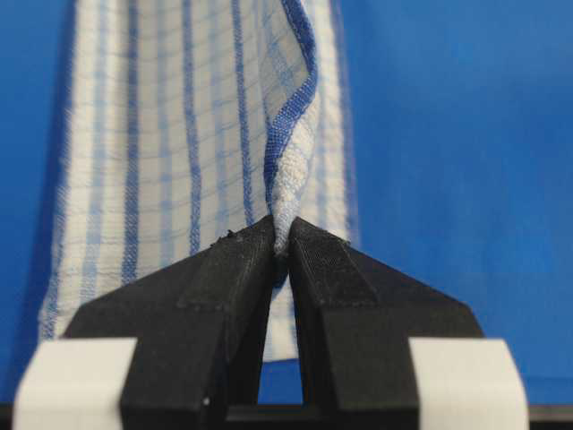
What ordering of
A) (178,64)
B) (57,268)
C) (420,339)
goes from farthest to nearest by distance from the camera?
1. (178,64)
2. (57,268)
3. (420,339)

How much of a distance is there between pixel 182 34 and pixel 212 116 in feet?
0.150

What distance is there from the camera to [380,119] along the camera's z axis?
0.941 feet

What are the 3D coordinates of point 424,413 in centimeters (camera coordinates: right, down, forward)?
(1.8, 2.5, 7.0)

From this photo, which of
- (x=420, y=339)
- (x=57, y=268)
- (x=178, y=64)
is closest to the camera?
(x=420, y=339)

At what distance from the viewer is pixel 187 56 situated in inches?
10.75

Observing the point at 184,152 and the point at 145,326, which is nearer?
the point at 145,326

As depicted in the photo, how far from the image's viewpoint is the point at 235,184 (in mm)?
254

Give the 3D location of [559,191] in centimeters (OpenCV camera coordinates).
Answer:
(14.5, -1.0, 29.2)

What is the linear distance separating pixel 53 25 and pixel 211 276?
21.1cm

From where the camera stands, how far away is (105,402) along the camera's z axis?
0.068 m

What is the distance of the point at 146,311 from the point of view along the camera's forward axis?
9.1cm

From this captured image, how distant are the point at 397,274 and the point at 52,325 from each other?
0.157m

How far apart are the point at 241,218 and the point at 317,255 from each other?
0.128m

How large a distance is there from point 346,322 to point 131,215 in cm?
16.9

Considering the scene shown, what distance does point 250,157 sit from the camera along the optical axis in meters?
0.259

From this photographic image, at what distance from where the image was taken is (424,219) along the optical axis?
270mm

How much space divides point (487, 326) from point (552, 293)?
1.59 inches

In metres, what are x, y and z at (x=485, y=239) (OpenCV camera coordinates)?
(0.100, 0.013, 0.273)

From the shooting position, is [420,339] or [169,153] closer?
[420,339]

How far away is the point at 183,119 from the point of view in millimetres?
263

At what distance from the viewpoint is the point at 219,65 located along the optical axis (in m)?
0.274

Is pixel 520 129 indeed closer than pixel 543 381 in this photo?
No
